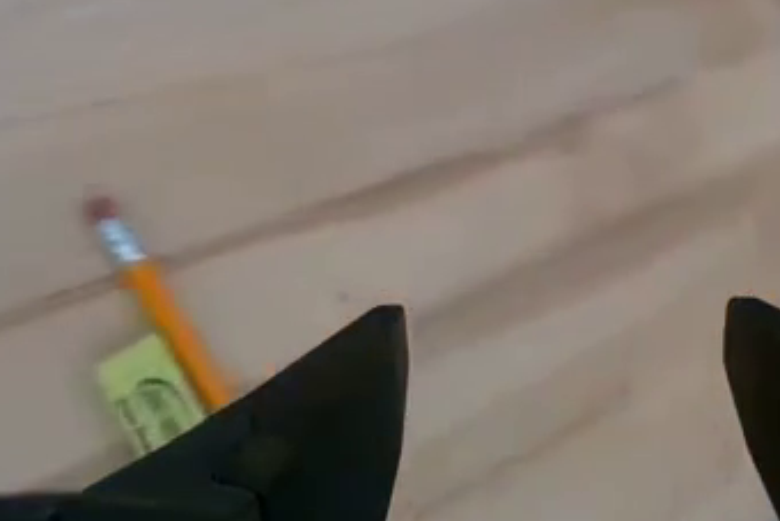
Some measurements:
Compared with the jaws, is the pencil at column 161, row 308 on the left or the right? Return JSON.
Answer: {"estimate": "left"}
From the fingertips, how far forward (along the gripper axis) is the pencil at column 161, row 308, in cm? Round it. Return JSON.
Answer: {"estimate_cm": 9}
